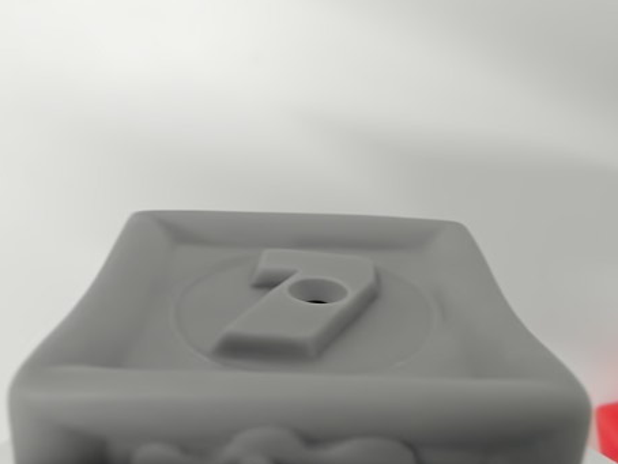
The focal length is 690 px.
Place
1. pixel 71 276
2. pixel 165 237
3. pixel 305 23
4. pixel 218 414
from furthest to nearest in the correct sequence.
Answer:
pixel 71 276, pixel 305 23, pixel 165 237, pixel 218 414

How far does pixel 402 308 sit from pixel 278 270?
1.7cm

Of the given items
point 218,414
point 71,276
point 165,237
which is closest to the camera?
point 218,414

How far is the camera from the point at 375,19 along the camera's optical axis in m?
0.190

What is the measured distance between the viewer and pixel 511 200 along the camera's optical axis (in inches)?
8.09

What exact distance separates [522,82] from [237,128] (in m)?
0.082

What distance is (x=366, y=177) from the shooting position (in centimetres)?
20.4

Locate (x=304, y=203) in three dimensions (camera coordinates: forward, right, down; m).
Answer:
(0.206, -0.001, -0.009)

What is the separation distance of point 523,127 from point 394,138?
3.7 centimetres

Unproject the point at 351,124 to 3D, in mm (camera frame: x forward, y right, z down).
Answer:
(199, 12, -31)

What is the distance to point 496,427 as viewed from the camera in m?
0.071

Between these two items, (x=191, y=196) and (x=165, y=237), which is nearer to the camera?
(x=165, y=237)

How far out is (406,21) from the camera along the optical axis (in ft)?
0.624

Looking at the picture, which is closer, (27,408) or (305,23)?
(27,408)

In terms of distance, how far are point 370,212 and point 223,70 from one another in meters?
0.060

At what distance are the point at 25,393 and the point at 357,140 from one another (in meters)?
0.145

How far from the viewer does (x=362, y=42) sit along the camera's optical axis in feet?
0.630

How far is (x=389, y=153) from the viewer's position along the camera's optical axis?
0.202 meters

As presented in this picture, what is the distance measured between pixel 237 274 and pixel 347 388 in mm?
30

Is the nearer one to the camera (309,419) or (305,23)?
(309,419)

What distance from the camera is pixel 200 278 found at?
0.305ft

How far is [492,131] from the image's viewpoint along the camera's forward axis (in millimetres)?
199

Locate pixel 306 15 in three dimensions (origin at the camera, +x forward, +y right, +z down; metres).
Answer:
(0.190, -0.001, -0.060)
